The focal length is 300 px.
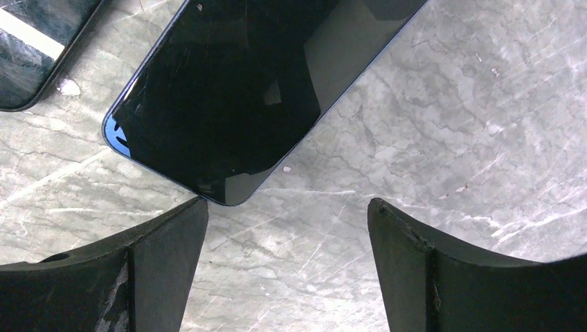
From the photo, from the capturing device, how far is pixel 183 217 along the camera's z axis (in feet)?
0.386

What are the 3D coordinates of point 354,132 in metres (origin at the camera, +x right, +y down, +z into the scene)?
(0.029, -0.017, 0.159)

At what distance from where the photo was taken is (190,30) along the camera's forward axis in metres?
0.109

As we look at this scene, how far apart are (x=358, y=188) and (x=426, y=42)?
0.279 feet

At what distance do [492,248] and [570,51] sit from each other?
163 mm

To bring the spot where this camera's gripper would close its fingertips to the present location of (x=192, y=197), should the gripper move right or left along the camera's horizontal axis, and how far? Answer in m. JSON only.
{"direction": "left", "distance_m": 0.047}

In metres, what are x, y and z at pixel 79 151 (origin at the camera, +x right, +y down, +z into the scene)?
(-0.091, -0.005, 0.123)

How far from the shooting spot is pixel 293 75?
126 millimetres

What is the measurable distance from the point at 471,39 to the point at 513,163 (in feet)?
0.353

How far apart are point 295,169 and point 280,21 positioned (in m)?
0.073

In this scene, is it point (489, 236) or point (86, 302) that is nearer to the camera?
point (86, 302)

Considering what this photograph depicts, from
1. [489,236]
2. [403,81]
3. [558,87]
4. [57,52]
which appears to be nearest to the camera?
[57,52]

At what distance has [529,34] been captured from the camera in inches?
6.35

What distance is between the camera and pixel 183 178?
0.137 m

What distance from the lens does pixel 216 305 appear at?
191 millimetres

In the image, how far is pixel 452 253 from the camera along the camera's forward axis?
74 mm

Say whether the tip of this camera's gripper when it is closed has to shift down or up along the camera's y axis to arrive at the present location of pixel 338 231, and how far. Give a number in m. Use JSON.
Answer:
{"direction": "down", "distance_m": 0.024}

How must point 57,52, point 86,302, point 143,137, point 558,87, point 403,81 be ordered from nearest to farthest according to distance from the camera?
point 86,302 → point 57,52 → point 143,137 → point 403,81 → point 558,87

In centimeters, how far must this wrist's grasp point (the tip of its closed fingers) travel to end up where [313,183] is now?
2.4

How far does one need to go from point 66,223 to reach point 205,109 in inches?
3.36

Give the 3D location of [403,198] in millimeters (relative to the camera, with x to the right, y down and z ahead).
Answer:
(68, 22, 194)

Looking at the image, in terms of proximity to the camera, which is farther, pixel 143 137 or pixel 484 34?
pixel 484 34

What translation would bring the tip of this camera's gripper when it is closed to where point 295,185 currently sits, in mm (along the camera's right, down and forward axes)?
(4, -8, 15)

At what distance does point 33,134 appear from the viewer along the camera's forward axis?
0.115 m

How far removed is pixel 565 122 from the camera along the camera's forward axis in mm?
205

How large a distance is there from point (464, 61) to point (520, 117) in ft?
0.223

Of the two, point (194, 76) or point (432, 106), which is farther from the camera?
point (432, 106)
